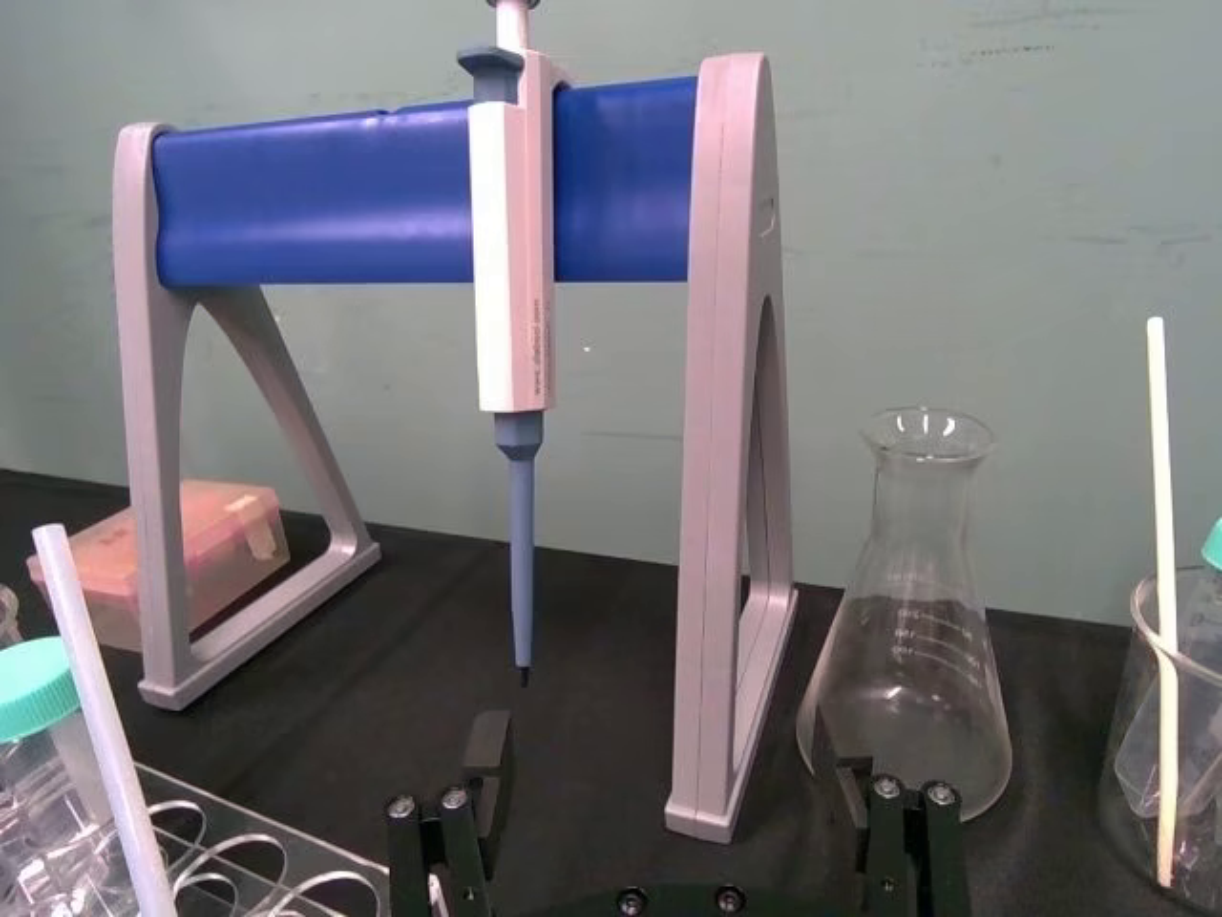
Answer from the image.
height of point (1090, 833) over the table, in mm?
0 millimetres

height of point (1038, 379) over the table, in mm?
42 millimetres

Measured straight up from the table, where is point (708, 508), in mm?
130 millimetres

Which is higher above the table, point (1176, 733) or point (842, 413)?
Point (1176, 733)

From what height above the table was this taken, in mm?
257 millimetres

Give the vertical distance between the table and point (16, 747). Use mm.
111 millimetres

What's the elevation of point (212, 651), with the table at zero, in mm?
17 millimetres

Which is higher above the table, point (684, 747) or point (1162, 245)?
Point (1162, 245)

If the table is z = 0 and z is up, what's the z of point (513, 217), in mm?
229 millimetres

